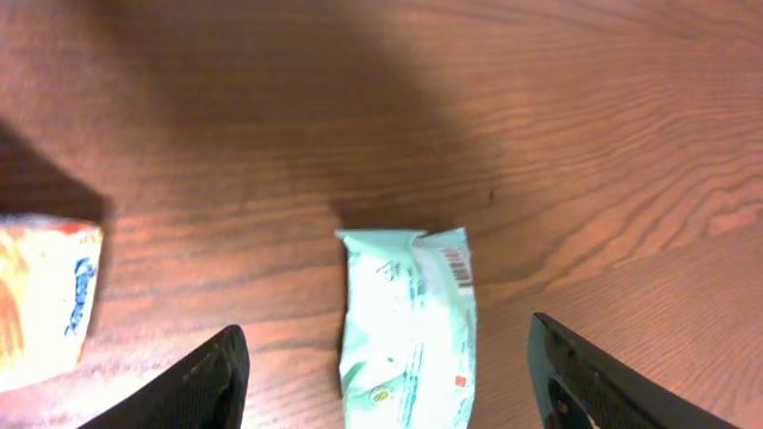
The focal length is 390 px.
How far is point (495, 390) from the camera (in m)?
0.254
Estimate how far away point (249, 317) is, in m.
0.191
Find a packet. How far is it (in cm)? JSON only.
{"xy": [49, 244], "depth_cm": 13.4}
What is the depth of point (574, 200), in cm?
29.5
